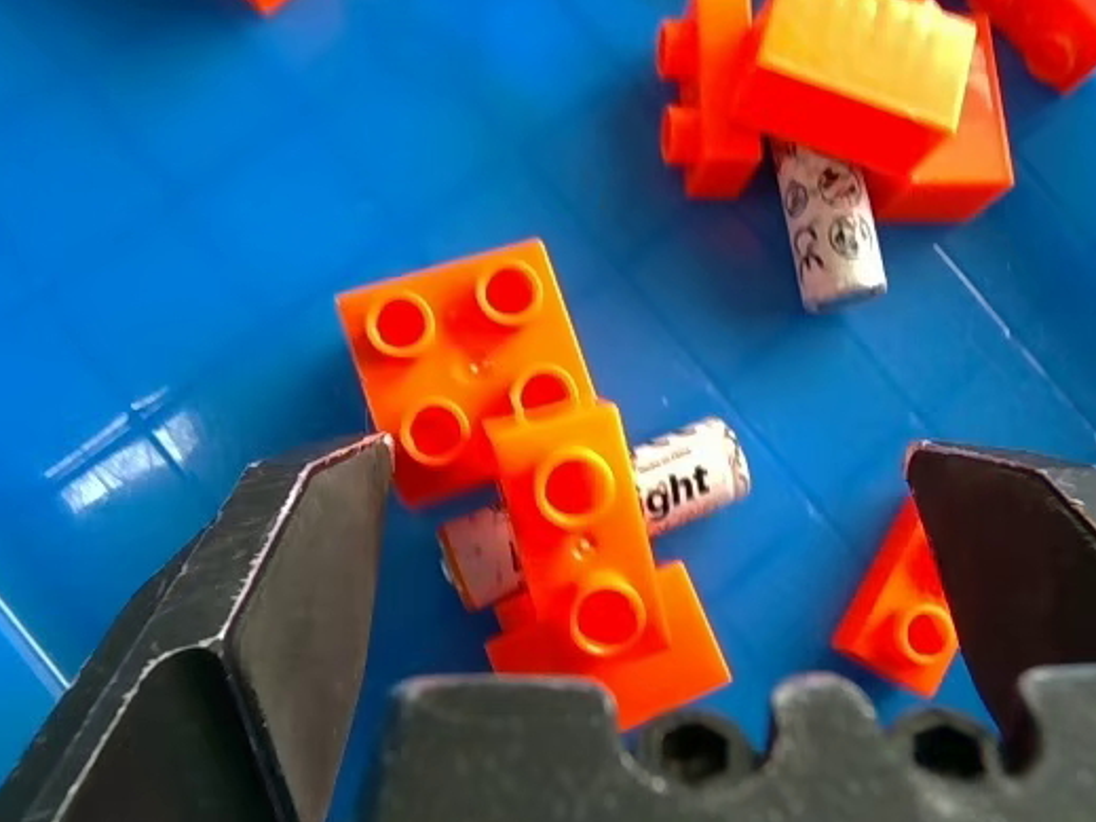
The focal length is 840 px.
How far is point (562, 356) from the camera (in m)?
0.121
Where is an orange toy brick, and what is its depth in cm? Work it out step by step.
Location: (465, 341)
Opposite edges: (367, 404), (574, 336)
Size in the image = sqrt((574 - 367)**2 + (404 - 336)**2) = 218 px
Actual size ~ 3.1 cm
Distance from the camera = focal length * actual size / size in the image = 840 * 3.1 / 218 = 11.9 cm
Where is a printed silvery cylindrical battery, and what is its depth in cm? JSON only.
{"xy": [691, 468], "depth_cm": 13.3}
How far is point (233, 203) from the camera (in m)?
0.140
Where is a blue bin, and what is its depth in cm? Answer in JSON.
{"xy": [169, 170], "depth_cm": 14.0}
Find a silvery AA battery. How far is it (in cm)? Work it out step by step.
Location: (826, 208)
Opposite edges: (816, 153), (847, 302)
Size in the image = sqrt((847 - 816)**2 + (302 - 153)**2) = 152 px
Actual size ~ 2.6 cm
Distance from the camera = focal length * actual size / size in the image = 840 * 2.6 / 152 = 14.4 cm
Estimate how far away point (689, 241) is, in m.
0.152
